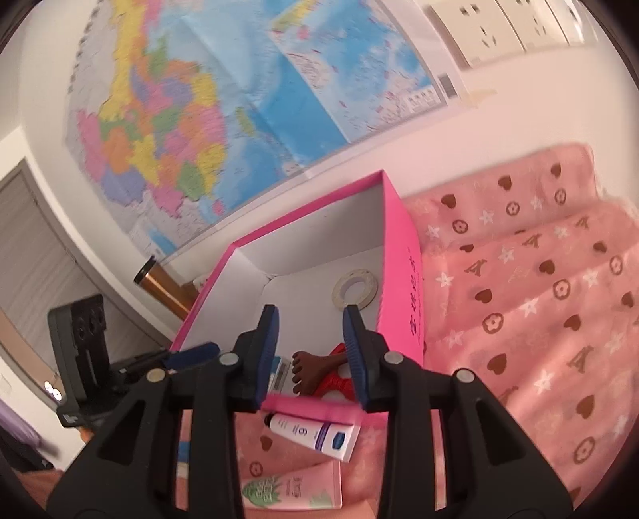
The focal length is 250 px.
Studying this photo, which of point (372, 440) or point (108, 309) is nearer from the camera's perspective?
point (372, 440)

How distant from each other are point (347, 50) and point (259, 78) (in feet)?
0.381

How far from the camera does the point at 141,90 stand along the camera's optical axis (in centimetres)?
29.5

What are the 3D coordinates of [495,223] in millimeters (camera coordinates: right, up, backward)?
(230, 34, -240)

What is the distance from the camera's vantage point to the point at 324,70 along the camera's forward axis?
0.227m

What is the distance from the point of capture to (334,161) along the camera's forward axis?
0.306m

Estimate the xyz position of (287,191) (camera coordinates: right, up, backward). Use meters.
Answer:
(-0.033, 0.090, -0.364)

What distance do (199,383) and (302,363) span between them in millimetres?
196

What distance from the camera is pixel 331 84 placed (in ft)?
0.778

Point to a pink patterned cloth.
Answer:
(538, 303)

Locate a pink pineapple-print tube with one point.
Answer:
[291,489]

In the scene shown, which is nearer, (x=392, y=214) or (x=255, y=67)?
(x=392, y=214)

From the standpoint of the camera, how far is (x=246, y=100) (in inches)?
10.91

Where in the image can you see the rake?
[314, 369]

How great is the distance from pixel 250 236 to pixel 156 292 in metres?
0.320

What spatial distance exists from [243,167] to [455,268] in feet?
1.071

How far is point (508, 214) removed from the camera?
22.9cm

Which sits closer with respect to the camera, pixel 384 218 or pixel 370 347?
pixel 370 347

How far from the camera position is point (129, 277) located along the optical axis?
1.005 metres

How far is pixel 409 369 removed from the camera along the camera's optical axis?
0.069m
